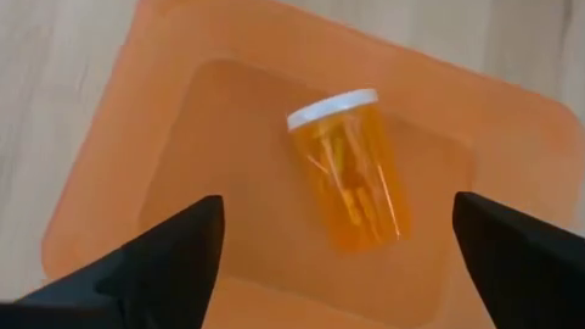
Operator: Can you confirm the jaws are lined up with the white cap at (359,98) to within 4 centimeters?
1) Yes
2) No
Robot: 1
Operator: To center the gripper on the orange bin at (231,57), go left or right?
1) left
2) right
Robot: 1
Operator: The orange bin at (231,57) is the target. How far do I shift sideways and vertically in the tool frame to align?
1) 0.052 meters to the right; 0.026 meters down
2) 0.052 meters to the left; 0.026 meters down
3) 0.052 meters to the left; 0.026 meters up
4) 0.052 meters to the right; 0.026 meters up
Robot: 3
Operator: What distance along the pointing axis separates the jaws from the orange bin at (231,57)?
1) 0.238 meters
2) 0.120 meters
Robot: 2
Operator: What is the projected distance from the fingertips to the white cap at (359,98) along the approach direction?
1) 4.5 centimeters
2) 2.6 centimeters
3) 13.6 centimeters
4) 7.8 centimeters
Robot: 4
